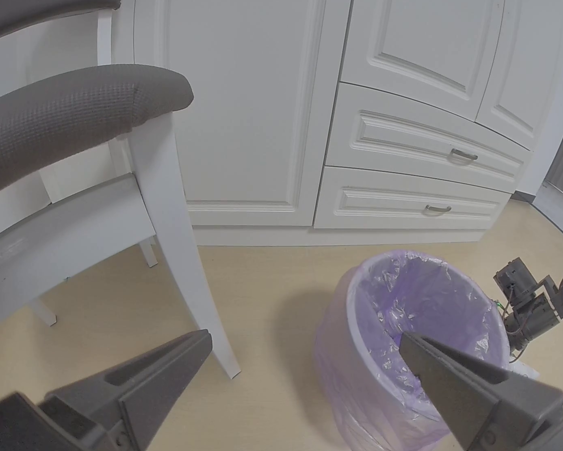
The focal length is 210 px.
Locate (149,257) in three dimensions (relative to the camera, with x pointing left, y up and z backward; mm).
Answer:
(357, -83, -520)

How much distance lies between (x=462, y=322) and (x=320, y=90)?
47.5 cm

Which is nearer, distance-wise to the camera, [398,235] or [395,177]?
[395,177]

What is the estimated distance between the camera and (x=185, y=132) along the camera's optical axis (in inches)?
15.90

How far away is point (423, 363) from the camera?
5.9 cm

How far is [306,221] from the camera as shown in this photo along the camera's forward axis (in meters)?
0.56

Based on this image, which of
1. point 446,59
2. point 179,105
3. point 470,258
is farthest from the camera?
point 470,258

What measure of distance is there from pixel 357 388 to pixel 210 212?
48.2 cm

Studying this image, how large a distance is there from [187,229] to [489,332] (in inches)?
14.53

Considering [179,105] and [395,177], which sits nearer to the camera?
[179,105]

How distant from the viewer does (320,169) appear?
1.548 feet

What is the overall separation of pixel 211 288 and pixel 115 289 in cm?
26.7

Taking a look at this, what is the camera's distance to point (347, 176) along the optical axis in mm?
485

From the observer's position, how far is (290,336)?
410 mm

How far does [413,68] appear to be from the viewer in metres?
0.33

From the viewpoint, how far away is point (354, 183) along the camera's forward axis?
0.50m

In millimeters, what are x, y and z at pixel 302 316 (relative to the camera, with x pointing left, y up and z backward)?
(-43, -205, -449)

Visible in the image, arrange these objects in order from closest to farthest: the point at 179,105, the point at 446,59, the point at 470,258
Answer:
the point at 179,105 < the point at 446,59 < the point at 470,258

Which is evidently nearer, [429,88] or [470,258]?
[429,88]

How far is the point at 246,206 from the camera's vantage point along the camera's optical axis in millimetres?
528

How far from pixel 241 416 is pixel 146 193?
38.5 centimetres

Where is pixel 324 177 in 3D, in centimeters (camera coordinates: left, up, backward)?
(-10.0, 11.4, -48.3)

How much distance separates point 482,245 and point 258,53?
3.529 ft
